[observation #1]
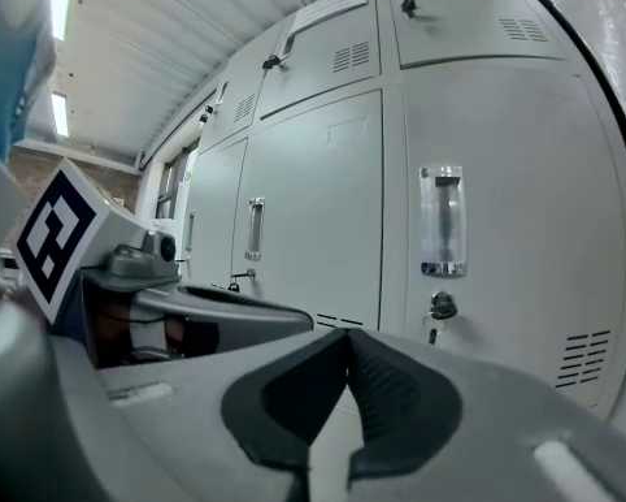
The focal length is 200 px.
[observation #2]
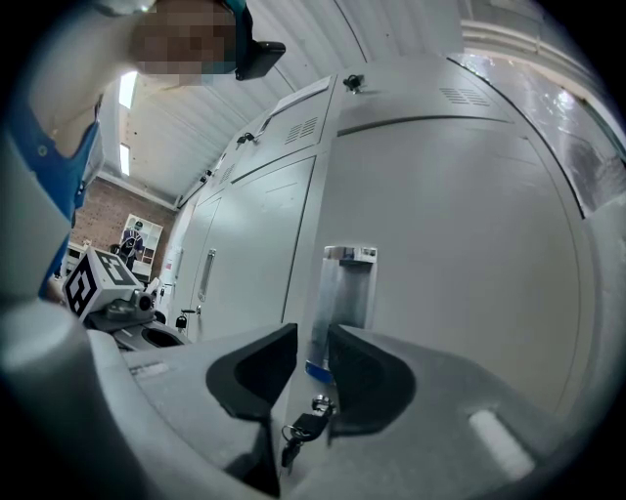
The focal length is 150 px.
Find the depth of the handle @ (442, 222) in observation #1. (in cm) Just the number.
17.3
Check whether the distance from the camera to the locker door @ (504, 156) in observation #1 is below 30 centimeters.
Yes
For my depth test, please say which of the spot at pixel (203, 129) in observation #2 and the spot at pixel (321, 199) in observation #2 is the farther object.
spot at pixel (203, 129) in observation #2
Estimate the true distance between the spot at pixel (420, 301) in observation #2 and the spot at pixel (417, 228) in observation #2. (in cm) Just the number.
5.7
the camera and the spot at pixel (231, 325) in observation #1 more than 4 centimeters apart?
Yes
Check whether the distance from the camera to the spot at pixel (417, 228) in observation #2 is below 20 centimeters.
Yes
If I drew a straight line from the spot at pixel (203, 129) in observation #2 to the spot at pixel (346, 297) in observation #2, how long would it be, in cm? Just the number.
276.5
